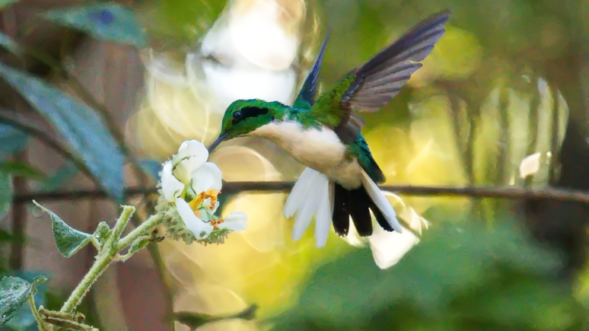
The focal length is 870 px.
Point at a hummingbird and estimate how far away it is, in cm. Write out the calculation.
Pixel: (336, 136)
Endpoints: (293, 237), (446, 11)
Apparent size = sqrt((446 - 293)^2 + (237 - 11)^2) = 273 px
Real size ≈ 12.8 cm
Distance = focal length * real size / apparent size = 870 * 12.8 / 273 = 40.8 cm
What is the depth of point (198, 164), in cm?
30.5
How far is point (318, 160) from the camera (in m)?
0.41
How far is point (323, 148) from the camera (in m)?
0.41
